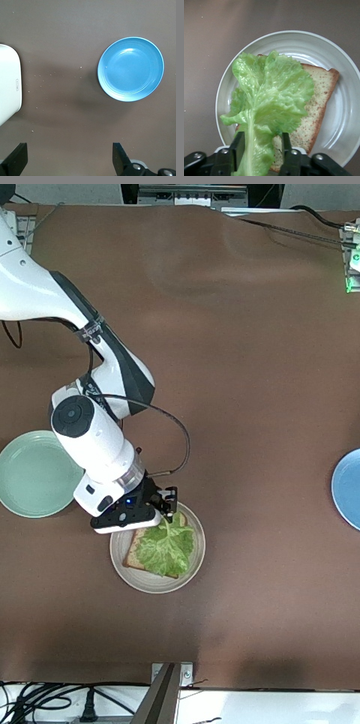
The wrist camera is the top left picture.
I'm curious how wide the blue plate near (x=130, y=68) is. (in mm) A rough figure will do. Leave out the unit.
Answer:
198
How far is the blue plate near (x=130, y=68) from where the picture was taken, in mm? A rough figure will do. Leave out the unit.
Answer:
454
